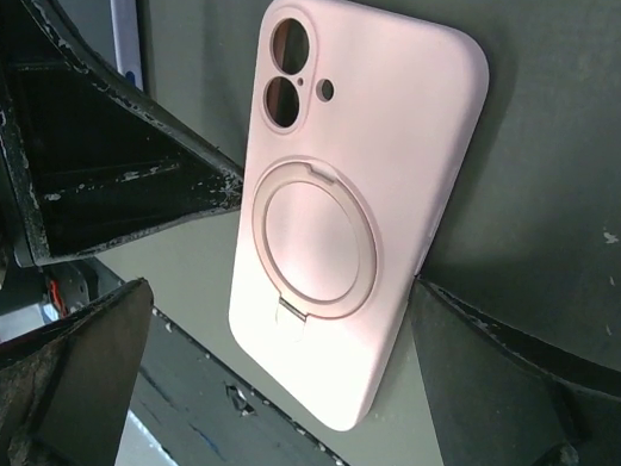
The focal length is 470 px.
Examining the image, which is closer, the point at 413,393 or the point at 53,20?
the point at 53,20

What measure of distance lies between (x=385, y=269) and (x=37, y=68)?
0.382ft

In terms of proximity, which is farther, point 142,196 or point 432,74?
point 142,196

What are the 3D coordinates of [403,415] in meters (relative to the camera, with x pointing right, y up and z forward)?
(0.034, -0.067, 0.173)

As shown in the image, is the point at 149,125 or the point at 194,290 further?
the point at 194,290

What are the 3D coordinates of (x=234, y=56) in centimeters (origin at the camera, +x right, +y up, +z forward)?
(-3.0, 6.9, 18.0)

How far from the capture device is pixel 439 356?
12.1 centimetres

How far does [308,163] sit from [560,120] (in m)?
0.07

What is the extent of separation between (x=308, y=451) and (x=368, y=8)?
7.40 inches

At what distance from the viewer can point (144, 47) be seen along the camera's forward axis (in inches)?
8.63

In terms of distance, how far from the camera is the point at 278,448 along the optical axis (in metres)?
0.23

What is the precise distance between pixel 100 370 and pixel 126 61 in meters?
0.16

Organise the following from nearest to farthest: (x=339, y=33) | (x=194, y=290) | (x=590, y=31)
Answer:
(x=590, y=31) < (x=339, y=33) < (x=194, y=290)

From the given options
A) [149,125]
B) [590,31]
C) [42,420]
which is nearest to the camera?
[42,420]

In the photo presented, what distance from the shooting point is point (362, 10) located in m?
0.13

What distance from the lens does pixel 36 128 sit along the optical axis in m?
0.14

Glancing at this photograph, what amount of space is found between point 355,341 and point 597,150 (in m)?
0.09

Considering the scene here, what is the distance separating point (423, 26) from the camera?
11.7cm

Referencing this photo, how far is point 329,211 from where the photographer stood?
0.501 feet

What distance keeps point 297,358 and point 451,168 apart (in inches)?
3.94

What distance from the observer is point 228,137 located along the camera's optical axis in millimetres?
196

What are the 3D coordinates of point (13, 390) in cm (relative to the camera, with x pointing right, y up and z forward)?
(-4.8, -2.6, 7.4)

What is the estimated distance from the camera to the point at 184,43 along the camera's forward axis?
198 millimetres
